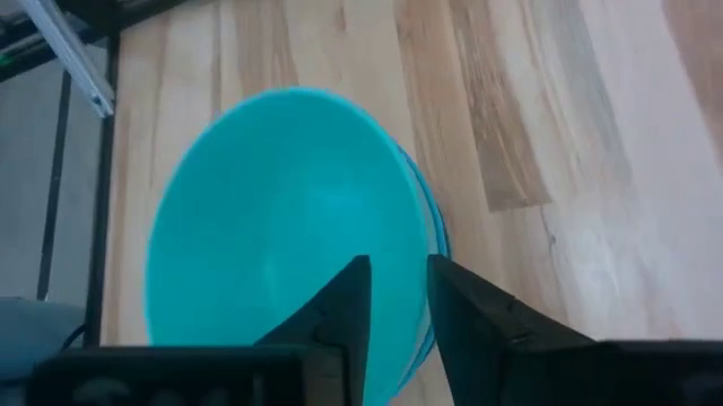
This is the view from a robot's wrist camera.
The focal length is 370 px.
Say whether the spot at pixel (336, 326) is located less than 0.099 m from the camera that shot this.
yes
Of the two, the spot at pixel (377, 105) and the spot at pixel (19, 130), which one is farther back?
spot at pixel (19, 130)
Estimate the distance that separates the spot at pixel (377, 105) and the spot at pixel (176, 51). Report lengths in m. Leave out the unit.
0.245
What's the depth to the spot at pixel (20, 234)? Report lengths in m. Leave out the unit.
0.410
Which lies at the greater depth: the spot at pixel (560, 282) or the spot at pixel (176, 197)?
spot at pixel (560, 282)
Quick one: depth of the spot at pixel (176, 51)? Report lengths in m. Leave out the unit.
0.388
